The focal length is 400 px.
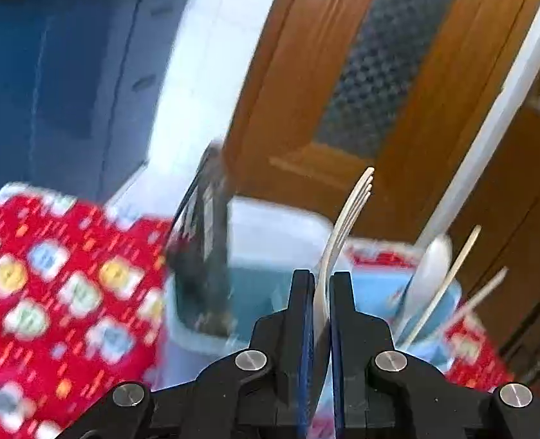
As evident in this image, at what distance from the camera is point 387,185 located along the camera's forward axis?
1.465 m

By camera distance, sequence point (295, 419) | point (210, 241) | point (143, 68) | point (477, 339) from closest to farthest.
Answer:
point (295, 419) < point (210, 241) < point (477, 339) < point (143, 68)

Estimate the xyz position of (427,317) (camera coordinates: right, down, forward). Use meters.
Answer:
(0.108, 0.070, 0.257)

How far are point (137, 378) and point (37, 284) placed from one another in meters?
0.123

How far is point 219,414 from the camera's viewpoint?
69 mm

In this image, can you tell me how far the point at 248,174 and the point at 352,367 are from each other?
143.9 cm

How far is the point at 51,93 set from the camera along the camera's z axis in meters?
0.685

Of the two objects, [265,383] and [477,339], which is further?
[477,339]

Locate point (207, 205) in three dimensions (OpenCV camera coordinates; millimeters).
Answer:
(-30, -6, 188)

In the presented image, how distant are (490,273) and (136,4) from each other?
48.83 inches

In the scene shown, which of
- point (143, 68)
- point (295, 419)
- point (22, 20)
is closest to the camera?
point (295, 419)

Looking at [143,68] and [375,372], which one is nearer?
[375,372]

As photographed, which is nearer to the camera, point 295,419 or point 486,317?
point 295,419

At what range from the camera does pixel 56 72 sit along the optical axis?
26.36 inches

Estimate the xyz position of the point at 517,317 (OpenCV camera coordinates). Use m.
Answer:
(0.642, 0.279, 0.885)

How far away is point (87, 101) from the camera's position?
0.859 metres

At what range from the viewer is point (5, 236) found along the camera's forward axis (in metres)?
0.328

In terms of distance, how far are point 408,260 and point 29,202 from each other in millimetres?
465

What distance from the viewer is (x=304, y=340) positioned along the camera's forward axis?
3.67 inches

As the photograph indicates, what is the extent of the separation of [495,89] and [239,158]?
3.252 ft

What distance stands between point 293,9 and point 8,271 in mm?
1172

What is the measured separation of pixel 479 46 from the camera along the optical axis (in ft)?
3.756

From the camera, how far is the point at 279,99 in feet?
4.393
